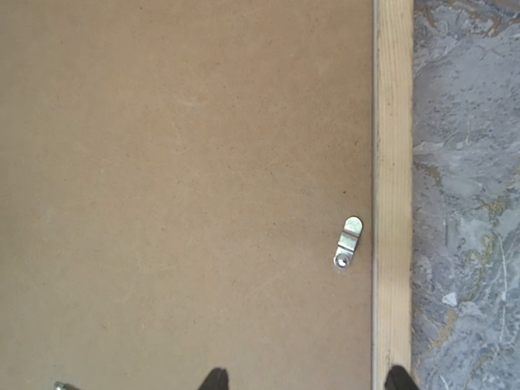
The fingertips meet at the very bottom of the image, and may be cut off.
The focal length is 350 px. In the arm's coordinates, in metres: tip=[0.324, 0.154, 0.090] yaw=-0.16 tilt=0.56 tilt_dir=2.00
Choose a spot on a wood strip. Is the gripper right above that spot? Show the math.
Wood strip: at (397, 119)
Where the gripper would land: (354, 299)
Gap right in the picture: about 0.020 m
Gap up in the picture: about 0.079 m
Picture right, in the arm's axes = (cos(yaw), sin(yaw)) = (cos(-0.16), sin(-0.16)) = (0.987, -0.159)
Picture up, in the arm's axes = (-sin(yaw), cos(yaw)) = (0.159, 0.987)
Move = gap right * picture right + gap up * picture up = 0.020 * (0.987, -0.159) + 0.079 * (0.159, 0.987) = (0.032, 0.075) m
Target = tip + move = (0.324, 0.154) + (0.032, 0.075) = (0.356, 0.229) m
Distance to move = sqrt(0.032^2 + 0.075^2) = 0.082 m
Lined up (within 0.02 m)? 0.082 >= 0.02, so no
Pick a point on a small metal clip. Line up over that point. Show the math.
Small metal clip: at (352, 226)
Where the gripper would land: (354, 299)
Gap right in the picture: about -0.001 m
Gap up in the picture: about 0.033 m
Picture right, in the arm's axes = (cos(yaw), sin(yaw)) = (cos(-0.16), sin(-0.16)) = (0.987, -0.159)
Picture up, in the arm's axes = (-sin(yaw), cos(yaw)) = (0.159, 0.987)
Move = gap right * picture right + gap up * picture up = -0.001 * (0.987, -0.159) + 0.033 * (0.159, 0.987) = (0.004, 0.033) m
Target = tip + move = (0.324, 0.154) + (0.004, 0.033) = (0.328, 0.187) m
Distance to move = sqrt(0.004^2 + 0.033^2) = 0.033 m
Lined up to begin with (within 0.02 m)? 0.033 >= 0.02, so no
